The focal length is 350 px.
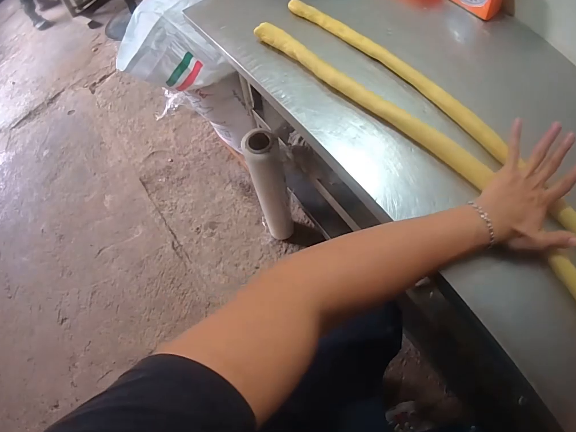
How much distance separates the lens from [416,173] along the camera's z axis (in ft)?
1.479

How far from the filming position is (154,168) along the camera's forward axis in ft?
4.583

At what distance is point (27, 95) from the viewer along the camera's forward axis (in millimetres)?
1765

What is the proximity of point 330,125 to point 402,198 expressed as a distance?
5.89 inches

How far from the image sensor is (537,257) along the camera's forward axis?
37.8 cm

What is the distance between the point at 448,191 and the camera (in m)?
0.436

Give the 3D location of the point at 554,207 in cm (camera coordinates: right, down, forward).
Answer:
(37.9, -0.3, 39.4)

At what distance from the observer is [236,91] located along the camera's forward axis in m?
0.948

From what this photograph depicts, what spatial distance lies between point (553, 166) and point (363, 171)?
27.3 centimetres

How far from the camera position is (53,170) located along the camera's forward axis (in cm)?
142.3

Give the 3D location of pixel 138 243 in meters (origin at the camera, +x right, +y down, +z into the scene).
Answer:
(-0.574, 0.111, 1.266)

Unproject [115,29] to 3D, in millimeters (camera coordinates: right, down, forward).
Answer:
(-1140, -1215, 1871)

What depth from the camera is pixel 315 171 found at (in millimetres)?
827

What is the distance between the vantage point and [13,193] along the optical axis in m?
1.377

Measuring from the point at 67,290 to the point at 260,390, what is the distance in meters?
1.269

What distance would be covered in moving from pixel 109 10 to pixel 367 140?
100.27 inches
